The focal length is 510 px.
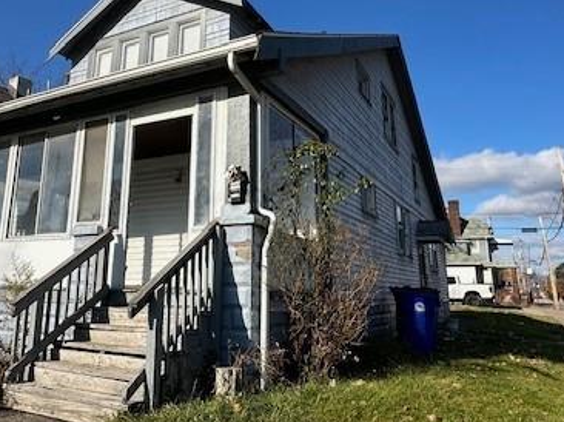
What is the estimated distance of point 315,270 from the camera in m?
6.61

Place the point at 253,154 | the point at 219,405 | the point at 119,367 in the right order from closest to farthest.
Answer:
the point at 219,405, the point at 119,367, the point at 253,154

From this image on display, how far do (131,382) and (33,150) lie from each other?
17.8 ft

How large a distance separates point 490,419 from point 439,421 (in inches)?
26.1

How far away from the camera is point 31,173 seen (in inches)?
329

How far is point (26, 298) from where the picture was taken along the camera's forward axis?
5.65 m

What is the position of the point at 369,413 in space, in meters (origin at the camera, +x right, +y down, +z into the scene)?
(0.72, 1.71, 4.63)

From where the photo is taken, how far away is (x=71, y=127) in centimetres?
808

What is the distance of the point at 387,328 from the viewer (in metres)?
12.1

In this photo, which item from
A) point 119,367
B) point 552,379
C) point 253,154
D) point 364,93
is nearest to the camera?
point 119,367

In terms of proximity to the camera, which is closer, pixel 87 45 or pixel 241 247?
pixel 241 247

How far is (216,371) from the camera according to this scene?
5.45m

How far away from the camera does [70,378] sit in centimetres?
528

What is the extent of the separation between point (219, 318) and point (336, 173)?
4.26 meters

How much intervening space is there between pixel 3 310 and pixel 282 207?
4.63 metres

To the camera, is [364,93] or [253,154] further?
[364,93]

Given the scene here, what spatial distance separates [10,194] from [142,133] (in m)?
2.53

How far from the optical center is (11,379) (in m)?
5.49

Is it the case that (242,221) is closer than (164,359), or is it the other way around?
(164,359)

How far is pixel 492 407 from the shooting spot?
18.4ft

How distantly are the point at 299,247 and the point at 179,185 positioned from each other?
12.9ft

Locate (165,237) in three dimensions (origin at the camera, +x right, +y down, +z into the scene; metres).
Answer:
(-2.16, 0.48, 9.31)

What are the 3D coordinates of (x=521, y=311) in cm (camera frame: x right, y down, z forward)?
(1368, 570, 3191)
